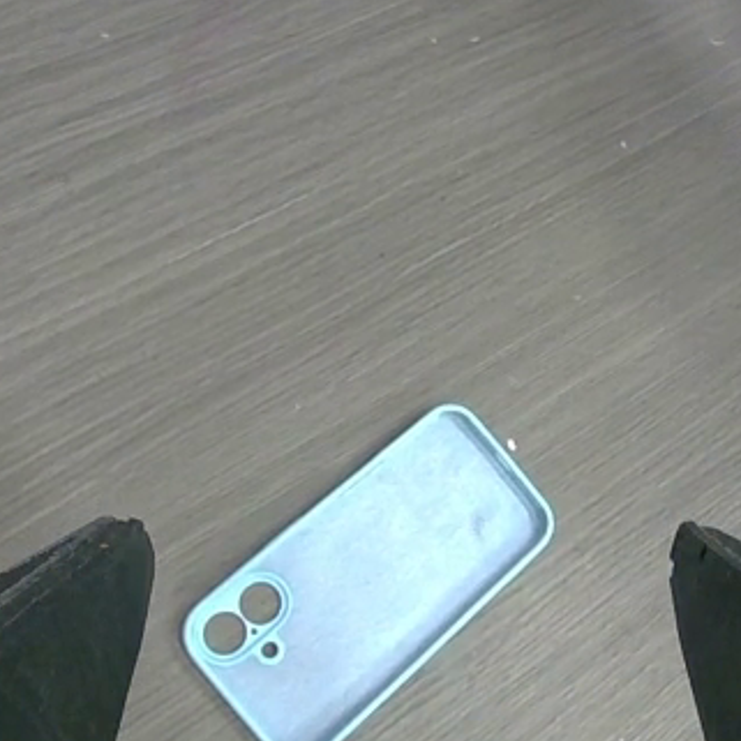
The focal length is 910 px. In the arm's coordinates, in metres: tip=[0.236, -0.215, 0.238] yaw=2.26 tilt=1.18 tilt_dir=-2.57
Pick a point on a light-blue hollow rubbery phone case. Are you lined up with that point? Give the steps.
Light-blue hollow rubbery phone case: at (372, 580)
Spot straight below the gripper: (260, 628)
Gap right in the picture ≈ 0.044 m
Gap up in the picture ≈ 0.020 m
Picture right, in the arm's axes = (cos(yaw), sin(yaw)) = (cos(2.26), sin(2.26)) = (-0.636, 0.772)
Picture up, in the arm's axes = (-sin(yaw), cos(yaw)) = (-0.772, -0.636)
Move = gap right × picture right + gap up × picture up = 0.044 × (-0.636, 0.772) + 0.020 × (-0.772, -0.636) = (-0.043, 0.021) m
Target = tip + move = (0.236, -0.215) + (-0.043, 0.021) = (0.193, -0.194) m
Length of the move = √((-0.043)² + 0.021²) = 0.048 m
Lined up (within 0.02 m)? 0.048 ≥ 0.02, so no
